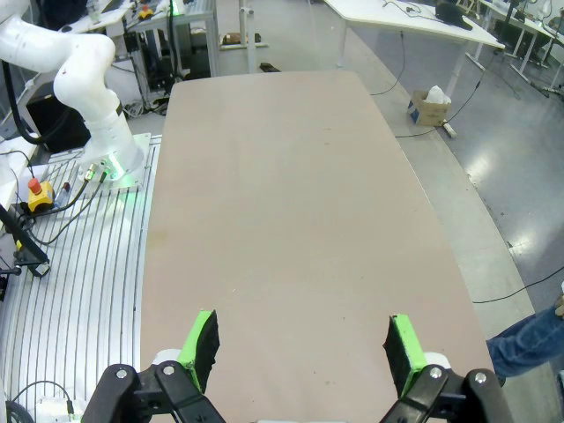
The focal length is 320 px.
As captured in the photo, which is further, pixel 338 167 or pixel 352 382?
pixel 338 167

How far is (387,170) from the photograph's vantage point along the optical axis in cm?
70.7

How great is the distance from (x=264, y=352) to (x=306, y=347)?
67mm

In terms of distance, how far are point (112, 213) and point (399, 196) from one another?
74.6 cm

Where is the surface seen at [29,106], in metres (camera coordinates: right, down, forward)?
(-1.803, -0.833, 1.637)

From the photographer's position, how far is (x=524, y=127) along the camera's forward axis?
7.982 ft

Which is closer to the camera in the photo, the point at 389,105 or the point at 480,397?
the point at 480,397

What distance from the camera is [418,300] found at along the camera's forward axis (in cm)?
52.2

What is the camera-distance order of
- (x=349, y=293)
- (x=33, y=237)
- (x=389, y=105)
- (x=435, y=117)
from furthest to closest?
(x=389, y=105) > (x=435, y=117) > (x=33, y=237) > (x=349, y=293)

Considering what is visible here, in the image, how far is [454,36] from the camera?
1430 millimetres

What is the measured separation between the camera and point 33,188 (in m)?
0.74

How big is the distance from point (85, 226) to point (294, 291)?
2.067 feet

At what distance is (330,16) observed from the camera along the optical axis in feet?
12.15

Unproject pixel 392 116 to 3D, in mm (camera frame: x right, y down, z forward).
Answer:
(884, -847, 2332)

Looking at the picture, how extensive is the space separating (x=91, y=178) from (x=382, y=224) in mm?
786

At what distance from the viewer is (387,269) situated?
560mm

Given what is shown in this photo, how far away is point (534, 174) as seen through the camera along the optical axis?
2.04m

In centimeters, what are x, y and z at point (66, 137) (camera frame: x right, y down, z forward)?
(-157.0, -61.8, 188.0)

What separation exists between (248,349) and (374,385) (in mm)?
211

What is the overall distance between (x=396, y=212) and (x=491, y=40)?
184.5 cm

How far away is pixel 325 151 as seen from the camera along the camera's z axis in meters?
0.74

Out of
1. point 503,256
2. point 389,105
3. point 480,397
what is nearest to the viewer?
point 480,397

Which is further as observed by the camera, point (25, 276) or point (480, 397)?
point (25, 276)
